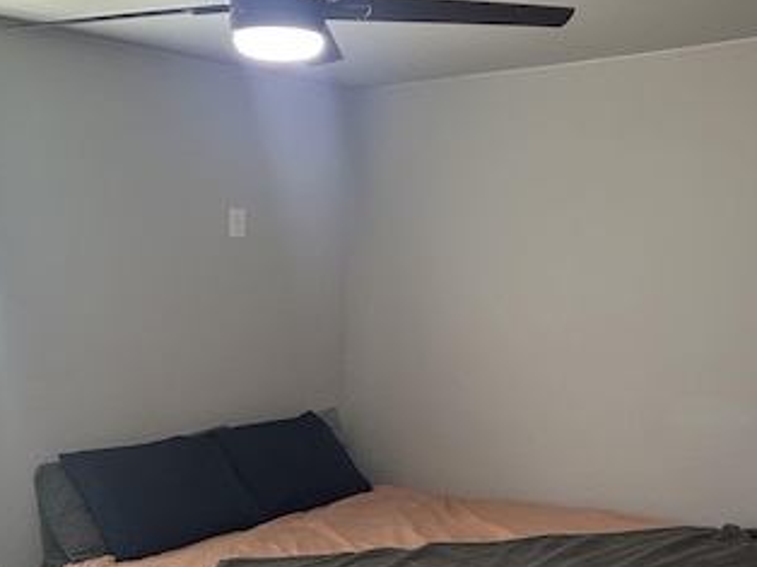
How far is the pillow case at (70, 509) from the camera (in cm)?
345.3
